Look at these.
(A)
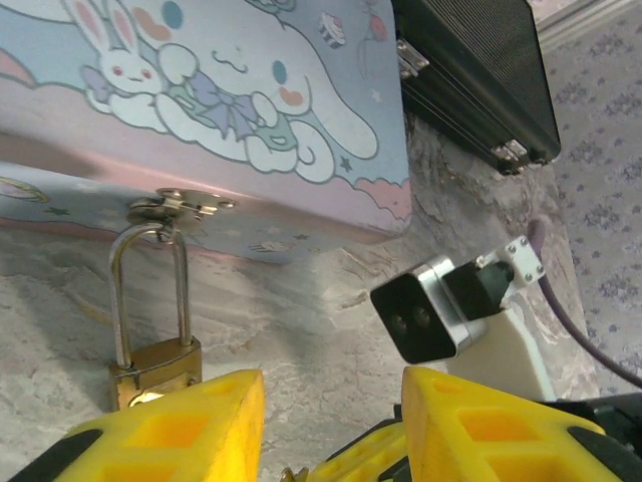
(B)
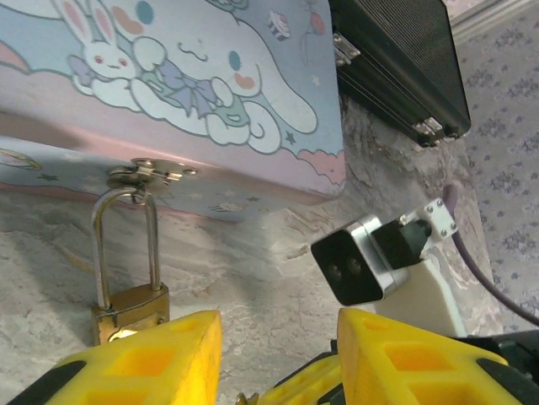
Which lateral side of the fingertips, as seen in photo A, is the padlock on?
left

